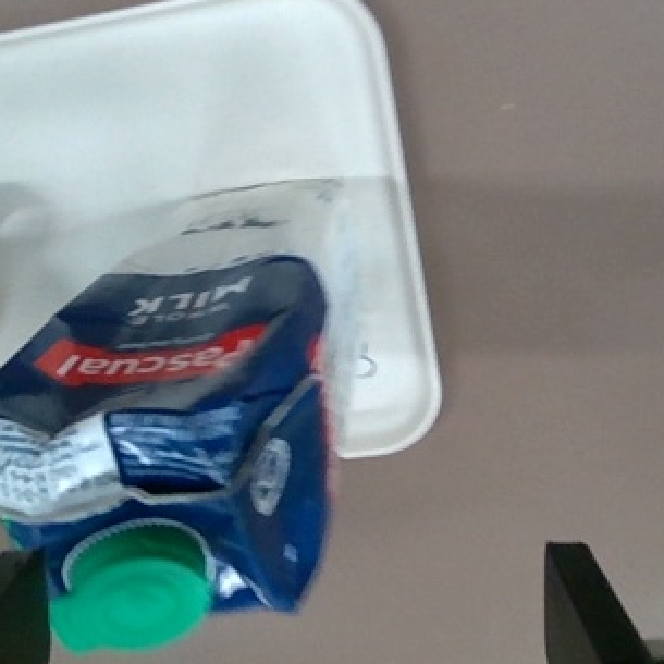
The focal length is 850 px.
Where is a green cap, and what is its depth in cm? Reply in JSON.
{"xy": [140, 586], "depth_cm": 15.7}
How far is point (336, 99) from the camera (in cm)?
34.4
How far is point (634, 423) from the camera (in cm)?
39.8
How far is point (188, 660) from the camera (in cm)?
48.4
